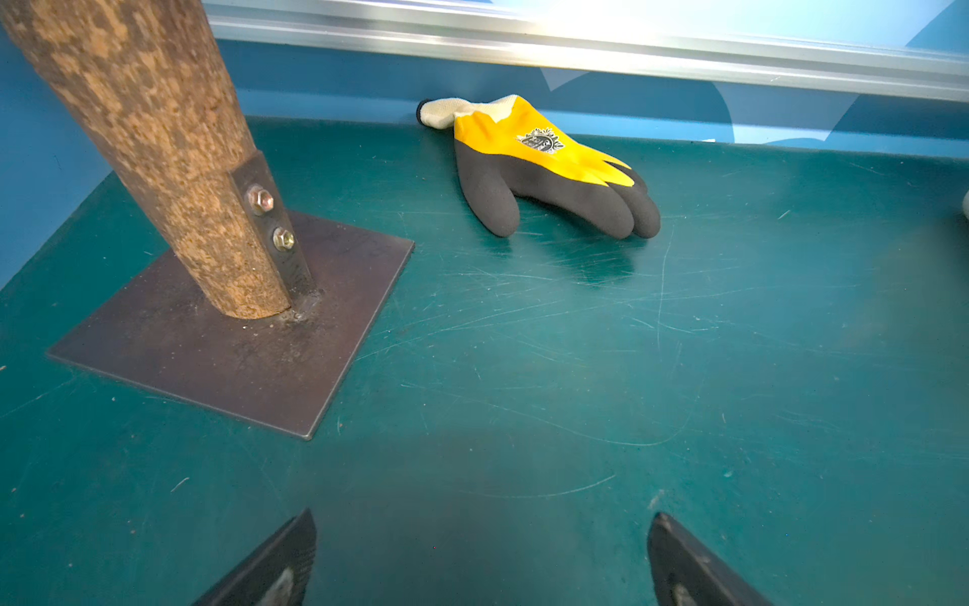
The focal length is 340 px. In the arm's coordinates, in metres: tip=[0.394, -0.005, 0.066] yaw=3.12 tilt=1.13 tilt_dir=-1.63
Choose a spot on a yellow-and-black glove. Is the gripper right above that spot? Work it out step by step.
Yellow-and-black glove: at (516, 154)
Where the gripper would land: (468, 544)
Error right in the picture ≈ 0.031 m
Error up in the picture ≈ 0.233 m
Picture right, in the arm's axes = (cos(yaw), sin(yaw)) = (cos(3.12), sin(3.12)) = (-1.000, 0.022)
Picture up, in the arm's axes = (-sin(yaw), cos(yaw)) = (-0.022, -1.000)
Move = error right × picture right + error up × picture up = 0.031 × (-1.000, 0.022) + 0.233 × (-0.022, -1.000) = (-0.036, -0.232) m
Target = tip + move = (0.394, -0.005) + (-0.036, -0.232) = (0.358, -0.237) m
Distance to move = √((-0.036)² + (-0.232)²) = 0.235 m
Lined up (within 0.02 m)? 0.235 ≥ 0.02, so no
